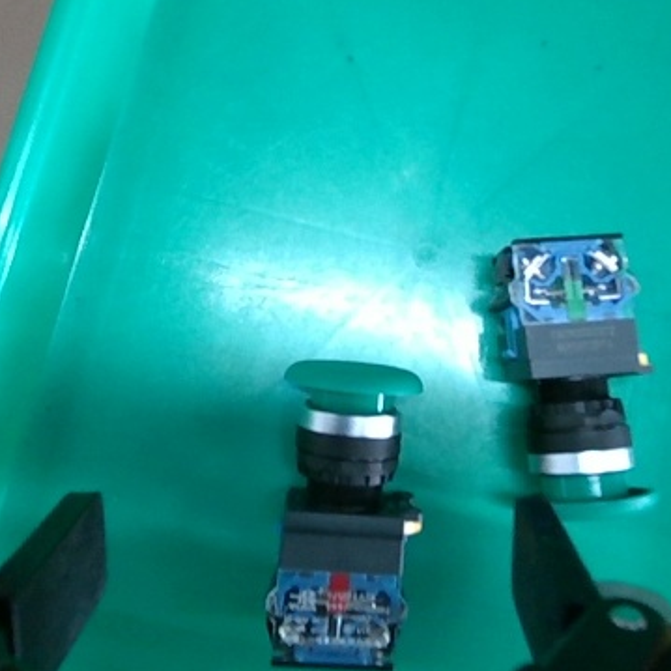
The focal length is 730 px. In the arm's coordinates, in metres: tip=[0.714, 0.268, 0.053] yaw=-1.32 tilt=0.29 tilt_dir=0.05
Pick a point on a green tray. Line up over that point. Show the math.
Green tray: pixel (361, 47)
Where the gripper would land: (315, 496)
Gap right in the picture ≈ 0.015 m
Gap up in the picture ≈ 0.140 m
Picture right, in the arm's axes = (cos(yaw), sin(yaw)) = (cos(-1.32), sin(-1.32)) = (0.248, -0.969)
Picture up, in the arm's axes = (-sin(yaw), cos(yaw)) = (0.969, 0.248)
Move = gap right · picture right + gap up · picture up = 0.015 · (0.248, -0.969) + 0.140 · (0.969, 0.248) = (0.139, 0.020) m
Target = tip + move = (0.714, 0.268) + (0.139, 0.020) = (0.853, 0.288) m
Length of the move = √(0.139² + 0.020²) = 0.140 m
Lined up to begin with (within 0.02 m)? 0.140 ≥ 0.02, so no
